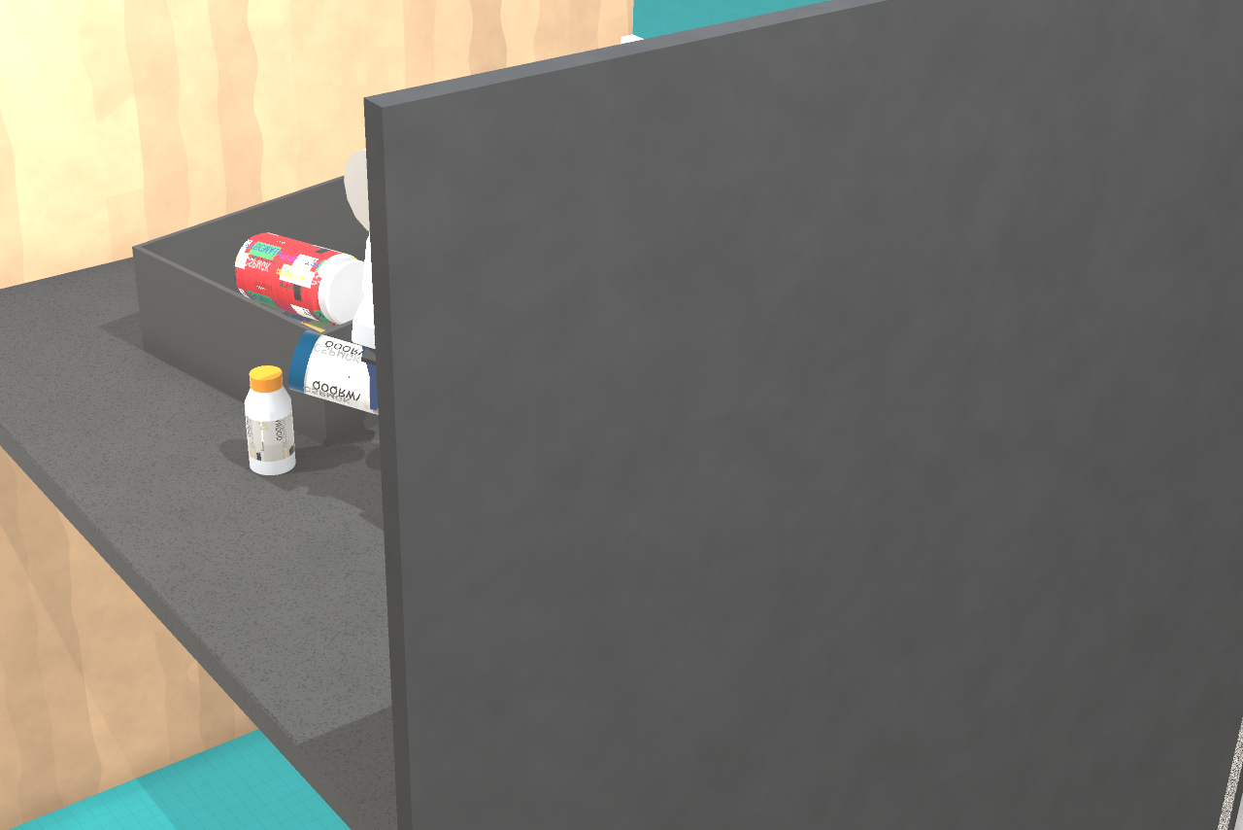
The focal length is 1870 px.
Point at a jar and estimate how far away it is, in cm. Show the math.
Location: (300, 278)
Opposite edges: (289, 311), (310, 244)
Span in the image = sqrt((310 - 289)^2 + (311 - 244)^2) = 70 px
Actual span ≈ 6.9 cm
Distance from the camera = focal length * actual span / span in the image = 1870 * 6.9 / 70 = 184.3 cm
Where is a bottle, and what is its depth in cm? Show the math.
Location: (269, 423)
Opposite edges: (264, 365), (273, 474)
Span in the image = sqrt((273 - 264)^2 + (474 - 365)^2) = 109 px
Actual span ≈ 10.5 cm
Distance from the camera = focal length * actual span / span in the image = 1870 * 10.5 / 109 = 180.1 cm
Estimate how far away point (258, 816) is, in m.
2.454
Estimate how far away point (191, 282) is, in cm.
187.7
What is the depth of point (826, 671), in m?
1.473
